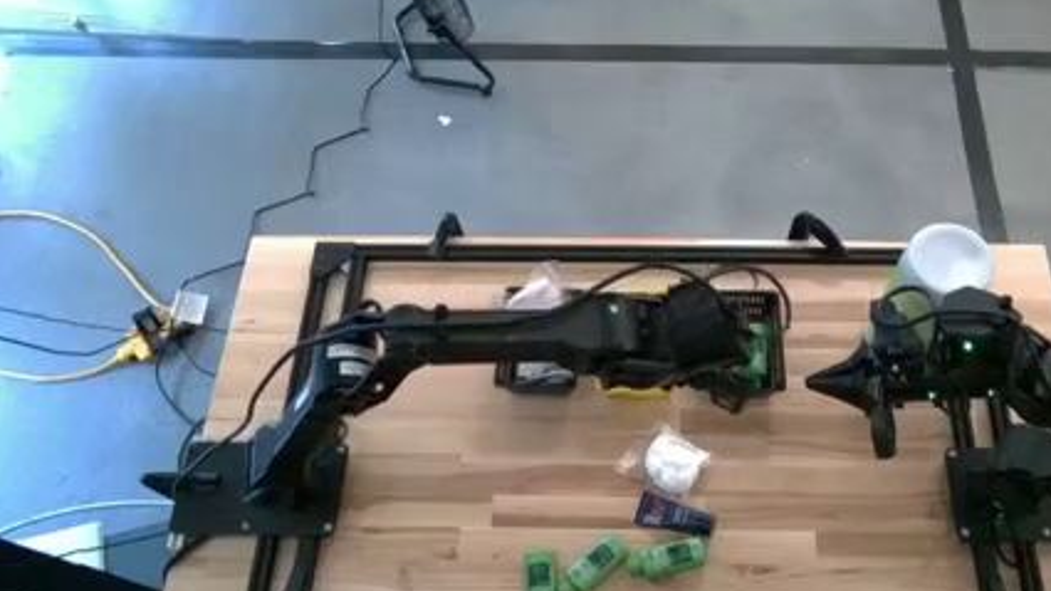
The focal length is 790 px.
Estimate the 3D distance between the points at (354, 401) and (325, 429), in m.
0.13
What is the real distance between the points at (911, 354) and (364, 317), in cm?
53.1
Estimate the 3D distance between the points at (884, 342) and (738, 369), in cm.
15.3
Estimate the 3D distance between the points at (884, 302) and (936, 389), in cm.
12.2
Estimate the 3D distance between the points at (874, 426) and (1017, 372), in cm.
14.6
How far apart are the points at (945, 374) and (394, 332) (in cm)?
55.3
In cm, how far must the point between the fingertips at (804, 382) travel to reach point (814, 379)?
1.5
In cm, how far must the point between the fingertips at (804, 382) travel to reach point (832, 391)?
3.3
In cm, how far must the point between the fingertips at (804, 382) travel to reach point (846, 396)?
5.0
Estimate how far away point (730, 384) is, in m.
0.86
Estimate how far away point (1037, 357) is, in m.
0.80
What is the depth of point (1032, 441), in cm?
91.3
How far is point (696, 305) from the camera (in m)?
0.84
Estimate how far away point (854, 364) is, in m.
0.88
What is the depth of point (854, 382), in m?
0.86
